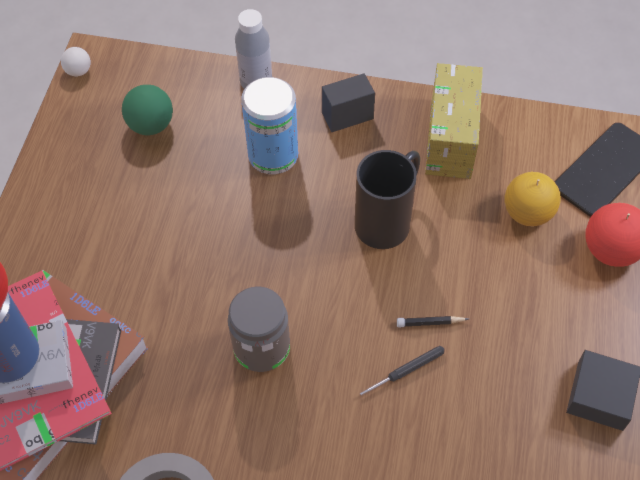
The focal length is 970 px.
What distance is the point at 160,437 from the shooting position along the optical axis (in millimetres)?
1081

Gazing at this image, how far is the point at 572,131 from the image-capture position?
1295 millimetres

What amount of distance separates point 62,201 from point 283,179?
11.22 inches

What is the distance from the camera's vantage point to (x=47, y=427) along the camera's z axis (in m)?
1.03

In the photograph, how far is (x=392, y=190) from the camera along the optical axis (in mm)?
1207

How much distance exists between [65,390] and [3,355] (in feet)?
0.32

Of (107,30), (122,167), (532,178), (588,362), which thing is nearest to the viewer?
(588,362)

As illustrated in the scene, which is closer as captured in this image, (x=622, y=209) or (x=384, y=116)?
(x=622, y=209)

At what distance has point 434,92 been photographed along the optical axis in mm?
1235

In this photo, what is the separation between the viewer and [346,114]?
4.185 ft

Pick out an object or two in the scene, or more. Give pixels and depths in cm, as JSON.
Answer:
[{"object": "pencil", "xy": [429, 321], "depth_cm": 114.1}, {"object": "mug", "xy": [385, 213], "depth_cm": 113.3}]

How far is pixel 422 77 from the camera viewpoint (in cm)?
238.2

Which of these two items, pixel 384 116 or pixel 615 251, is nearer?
pixel 615 251

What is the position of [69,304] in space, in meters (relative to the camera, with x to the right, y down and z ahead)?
(-0.293, 0.075, 1.134)

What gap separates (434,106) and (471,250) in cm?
18.8

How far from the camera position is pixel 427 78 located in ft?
7.81

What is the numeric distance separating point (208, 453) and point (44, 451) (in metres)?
0.18

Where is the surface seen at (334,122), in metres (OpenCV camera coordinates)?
(0.019, -0.155, 1.280)
